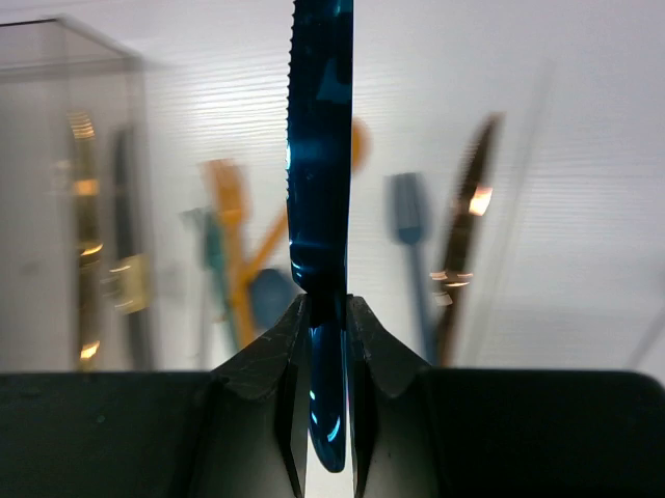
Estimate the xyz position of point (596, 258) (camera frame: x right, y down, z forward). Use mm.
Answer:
(163, 7, 247)

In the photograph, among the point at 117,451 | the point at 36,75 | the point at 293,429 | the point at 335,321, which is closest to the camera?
the point at 117,451

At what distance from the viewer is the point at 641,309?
0.246m

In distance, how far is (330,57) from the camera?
114 millimetres

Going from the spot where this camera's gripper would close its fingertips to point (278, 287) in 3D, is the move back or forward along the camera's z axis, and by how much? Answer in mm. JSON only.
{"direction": "forward", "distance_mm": 139}

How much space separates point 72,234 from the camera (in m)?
0.315

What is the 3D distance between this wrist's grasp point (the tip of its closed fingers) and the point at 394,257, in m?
0.130

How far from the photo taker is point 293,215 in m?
0.130

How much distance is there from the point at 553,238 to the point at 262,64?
0.215m

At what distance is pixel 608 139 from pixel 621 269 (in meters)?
0.078

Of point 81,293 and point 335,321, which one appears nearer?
point 335,321

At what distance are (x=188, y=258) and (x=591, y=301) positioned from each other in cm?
27.1

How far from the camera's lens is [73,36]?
11.39 inches

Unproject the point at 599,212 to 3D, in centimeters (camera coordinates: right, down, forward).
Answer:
(16.2, -2.1, 24.3)

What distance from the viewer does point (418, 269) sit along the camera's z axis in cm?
26.8

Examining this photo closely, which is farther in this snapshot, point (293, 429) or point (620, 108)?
point (620, 108)

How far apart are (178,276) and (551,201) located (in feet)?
0.846

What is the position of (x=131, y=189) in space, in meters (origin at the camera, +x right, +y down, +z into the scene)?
(-0.145, -0.043, 0.299)

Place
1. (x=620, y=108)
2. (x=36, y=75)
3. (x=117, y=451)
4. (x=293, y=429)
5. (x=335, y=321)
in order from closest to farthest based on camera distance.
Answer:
1. (x=117, y=451)
2. (x=293, y=429)
3. (x=335, y=321)
4. (x=620, y=108)
5. (x=36, y=75)

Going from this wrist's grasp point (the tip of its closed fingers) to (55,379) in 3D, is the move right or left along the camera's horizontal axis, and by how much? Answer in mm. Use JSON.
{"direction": "left", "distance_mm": 23}

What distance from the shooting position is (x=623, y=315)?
0.817 ft

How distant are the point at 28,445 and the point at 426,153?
252 millimetres

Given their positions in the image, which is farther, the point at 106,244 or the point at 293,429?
the point at 106,244

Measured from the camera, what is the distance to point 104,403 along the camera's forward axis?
33 millimetres

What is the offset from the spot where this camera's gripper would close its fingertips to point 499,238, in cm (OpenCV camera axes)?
(10.7, -2.7, 10.7)

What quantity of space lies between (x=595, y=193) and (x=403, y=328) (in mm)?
144

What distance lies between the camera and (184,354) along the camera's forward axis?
31.3 centimetres
